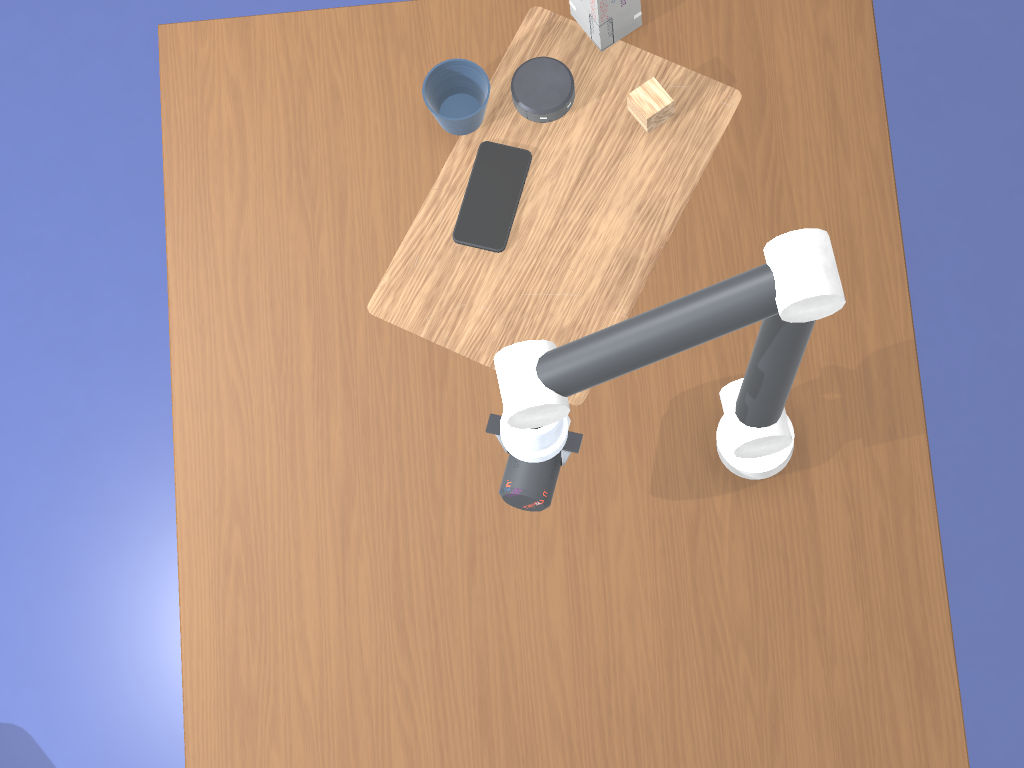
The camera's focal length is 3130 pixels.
how far the can at 543,89 from pixel 75,416
Options: 3.6 ft | 6.0 ft | 10.0 ft
3.6 ft
For this image, determine the depth of the phone at 492,196.
Options: 8.8 ft | 13.6 ft | 5.6 ft | 21.2 ft
13.6 ft
Is pixel 75,416 located more distant from the camera compared to the can at 543,89?
Options: Yes | No
Yes
Can you tell how far pixel 561,213 is from the camera?
Options: 13.6 ft | 7.1 ft
13.6 ft
From the camera, how far is the cup at 457,95?
Options: 13.8 ft | 8.7 ft
13.8 ft
